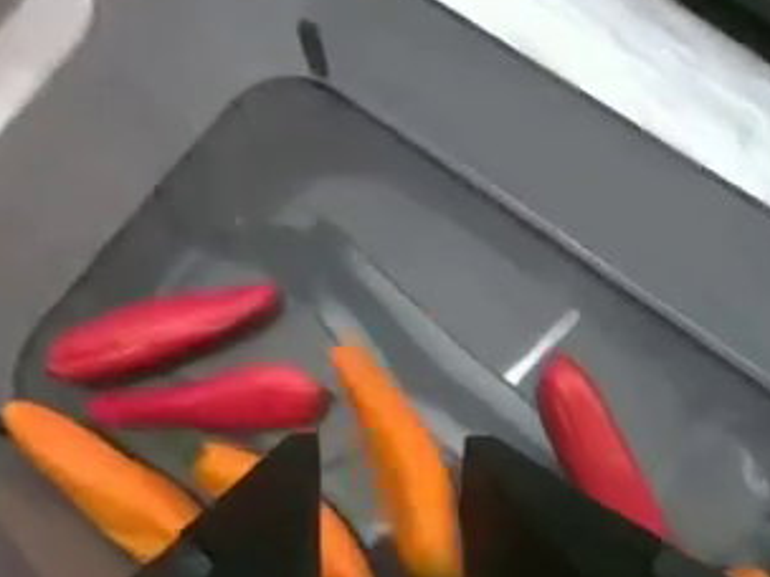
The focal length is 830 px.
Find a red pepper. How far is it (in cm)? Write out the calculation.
Position in the image: (155, 330)
Opposite edges: (45, 364), (279, 297)
Apparent size = √((279 − 45)² + (364 − 297)²) = 243 px
Physical size ≈ 6.1 cm
Distance = focal length × physical size ÷ apparent size = 830 × 6.1 ÷ 243 = 20.8 cm
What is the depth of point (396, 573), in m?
0.186
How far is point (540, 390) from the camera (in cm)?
18.6
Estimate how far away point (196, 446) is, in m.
0.198
